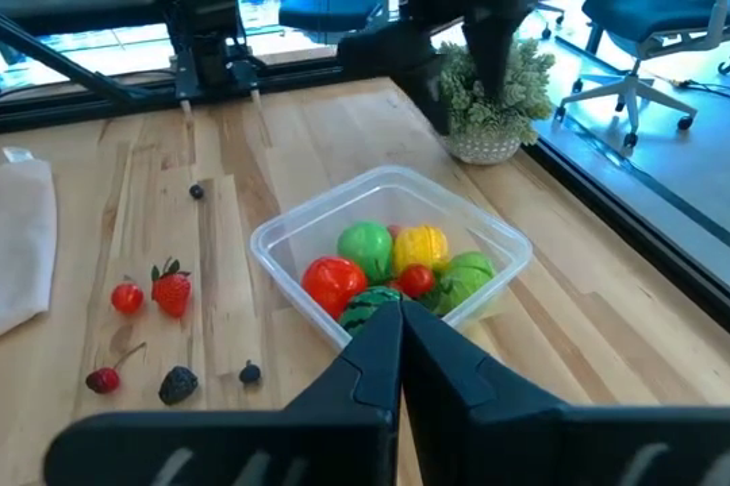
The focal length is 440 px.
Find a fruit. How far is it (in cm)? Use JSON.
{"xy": [172, 285], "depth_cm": 37.2}
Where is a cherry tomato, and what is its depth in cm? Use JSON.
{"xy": [415, 281], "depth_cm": 34.4}
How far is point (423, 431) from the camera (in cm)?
8.1
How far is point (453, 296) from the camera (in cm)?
33.1
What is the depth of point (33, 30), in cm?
97.3
